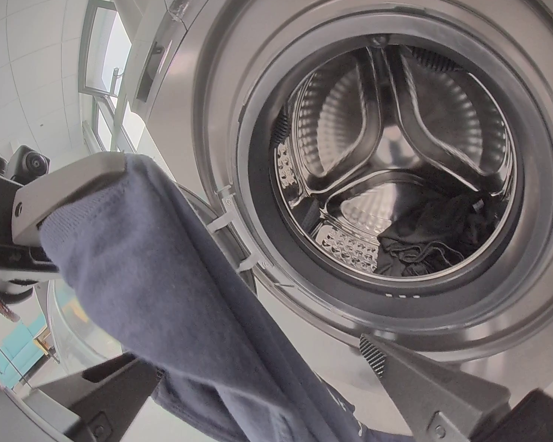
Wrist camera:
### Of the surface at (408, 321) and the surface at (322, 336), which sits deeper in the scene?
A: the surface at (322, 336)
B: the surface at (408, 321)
A

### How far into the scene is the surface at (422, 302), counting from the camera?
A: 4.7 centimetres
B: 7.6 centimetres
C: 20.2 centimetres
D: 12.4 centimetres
C

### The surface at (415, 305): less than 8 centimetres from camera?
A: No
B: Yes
A

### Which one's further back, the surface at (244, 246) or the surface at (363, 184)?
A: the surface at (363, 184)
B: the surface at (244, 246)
A

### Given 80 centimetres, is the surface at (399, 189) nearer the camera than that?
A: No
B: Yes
B

